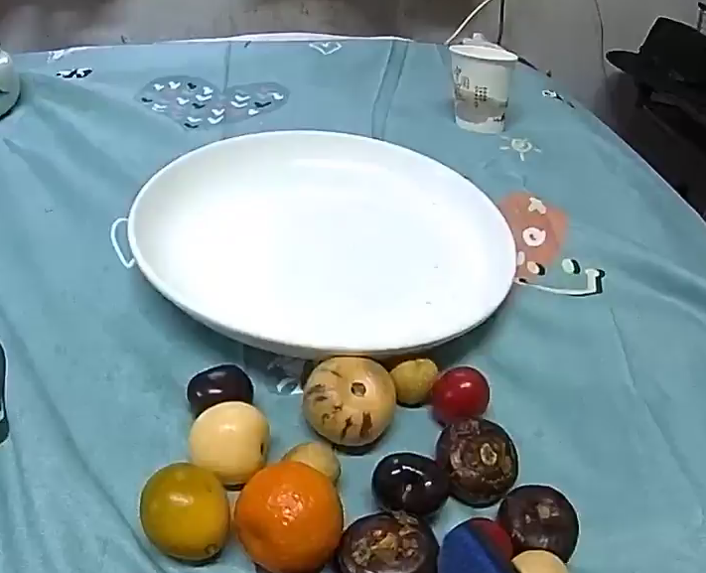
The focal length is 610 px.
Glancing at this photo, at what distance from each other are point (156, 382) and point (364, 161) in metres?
0.264

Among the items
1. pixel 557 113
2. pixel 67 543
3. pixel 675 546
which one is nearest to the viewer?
pixel 67 543

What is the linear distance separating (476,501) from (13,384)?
24.8 cm

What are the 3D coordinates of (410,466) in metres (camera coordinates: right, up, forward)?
(0.028, -0.078, 0.262)

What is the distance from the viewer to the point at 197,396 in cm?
29.0

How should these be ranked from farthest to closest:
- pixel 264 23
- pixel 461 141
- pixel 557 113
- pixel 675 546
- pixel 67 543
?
1. pixel 264 23
2. pixel 557 113
3. pixel 461 141
4. pixel 675 546
5. pixel 67 543

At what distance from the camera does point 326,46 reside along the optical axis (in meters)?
0.775

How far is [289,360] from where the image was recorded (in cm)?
34.0

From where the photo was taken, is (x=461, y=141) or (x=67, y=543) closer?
(x=67, y=543)

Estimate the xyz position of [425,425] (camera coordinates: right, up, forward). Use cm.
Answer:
(4.0, -7.1, 31.6)

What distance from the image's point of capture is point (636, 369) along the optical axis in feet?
1.195

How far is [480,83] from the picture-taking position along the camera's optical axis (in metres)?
0.590

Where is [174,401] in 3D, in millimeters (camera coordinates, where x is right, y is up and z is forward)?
(-92, -60, 304)

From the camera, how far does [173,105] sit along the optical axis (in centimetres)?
61.5

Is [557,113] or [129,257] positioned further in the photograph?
[557,113]

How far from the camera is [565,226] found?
0.460 meters

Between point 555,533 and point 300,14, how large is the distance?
3.987 feet

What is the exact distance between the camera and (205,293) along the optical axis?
1.196ft

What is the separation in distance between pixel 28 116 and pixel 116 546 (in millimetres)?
514

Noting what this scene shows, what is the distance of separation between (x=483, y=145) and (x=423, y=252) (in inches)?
8.38

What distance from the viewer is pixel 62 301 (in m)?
0.352

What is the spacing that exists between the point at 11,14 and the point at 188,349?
1.136 m
